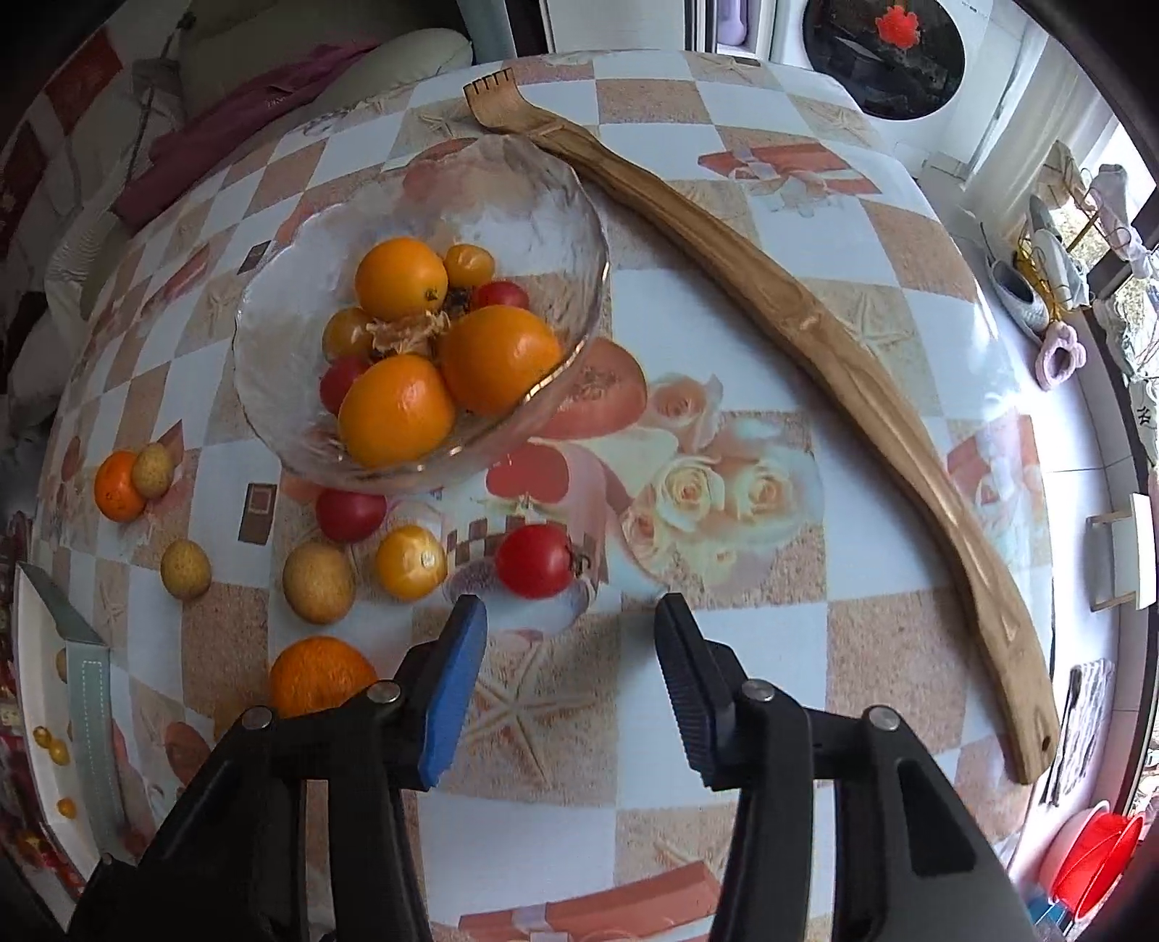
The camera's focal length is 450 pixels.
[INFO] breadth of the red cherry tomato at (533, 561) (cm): 2.2
